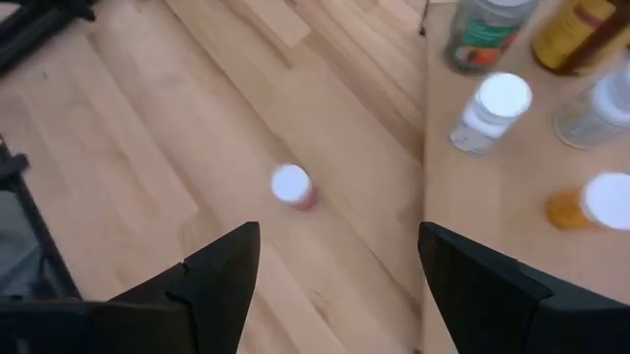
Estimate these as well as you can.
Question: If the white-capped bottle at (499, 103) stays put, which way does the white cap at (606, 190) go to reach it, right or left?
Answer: Left.

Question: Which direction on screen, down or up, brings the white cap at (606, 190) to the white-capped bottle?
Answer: Up.

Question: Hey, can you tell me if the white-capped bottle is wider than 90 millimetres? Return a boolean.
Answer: False

